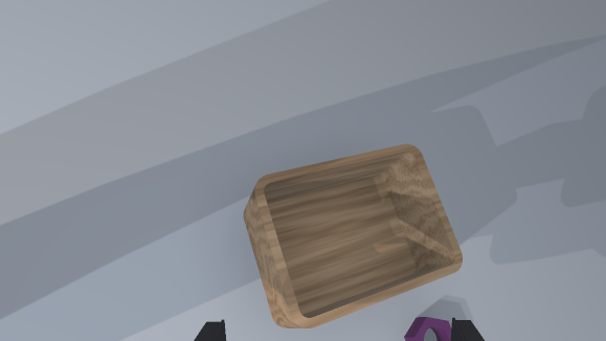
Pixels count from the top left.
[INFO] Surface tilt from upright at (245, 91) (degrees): 90
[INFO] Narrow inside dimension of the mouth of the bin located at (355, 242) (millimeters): 68
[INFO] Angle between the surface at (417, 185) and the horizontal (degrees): 90
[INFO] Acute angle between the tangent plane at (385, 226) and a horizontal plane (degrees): 0
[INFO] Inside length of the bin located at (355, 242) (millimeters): 92
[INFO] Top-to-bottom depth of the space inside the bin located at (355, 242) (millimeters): 45
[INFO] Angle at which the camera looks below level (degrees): 65
